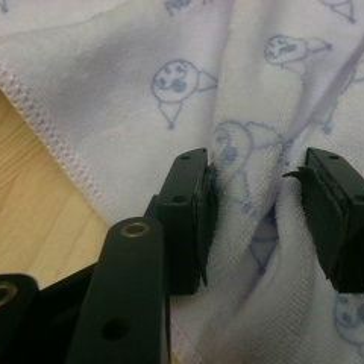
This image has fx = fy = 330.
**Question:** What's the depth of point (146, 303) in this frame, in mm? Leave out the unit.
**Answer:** 56

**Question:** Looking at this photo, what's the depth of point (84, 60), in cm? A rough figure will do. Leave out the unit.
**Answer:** 11

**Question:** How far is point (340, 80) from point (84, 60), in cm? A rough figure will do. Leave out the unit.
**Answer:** 9

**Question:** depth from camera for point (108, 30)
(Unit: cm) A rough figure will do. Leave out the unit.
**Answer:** 12

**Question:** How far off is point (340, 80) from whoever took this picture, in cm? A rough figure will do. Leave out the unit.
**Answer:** 12

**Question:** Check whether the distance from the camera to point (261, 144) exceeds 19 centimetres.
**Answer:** No.

